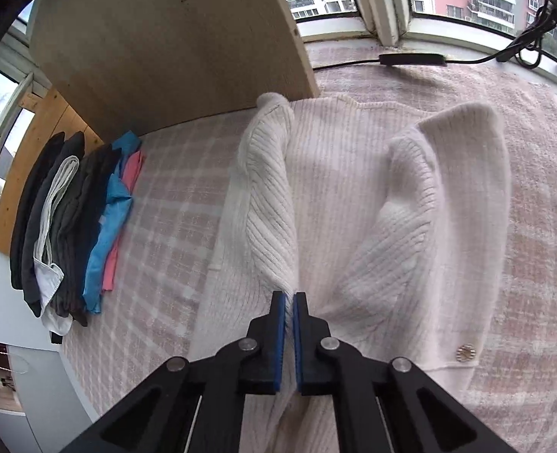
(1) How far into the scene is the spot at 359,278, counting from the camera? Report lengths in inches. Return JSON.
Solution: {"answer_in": 4.4}
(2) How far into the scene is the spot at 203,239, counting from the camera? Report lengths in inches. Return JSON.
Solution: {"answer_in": 8.1}
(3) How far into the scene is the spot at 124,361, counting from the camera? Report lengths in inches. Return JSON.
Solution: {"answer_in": 8.7}
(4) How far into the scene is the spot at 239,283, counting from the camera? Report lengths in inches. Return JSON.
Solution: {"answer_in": 6.5}
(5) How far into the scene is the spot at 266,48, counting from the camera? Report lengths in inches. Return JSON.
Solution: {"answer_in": 6.4}
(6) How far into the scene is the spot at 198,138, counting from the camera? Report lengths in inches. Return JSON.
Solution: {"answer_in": 10.4}
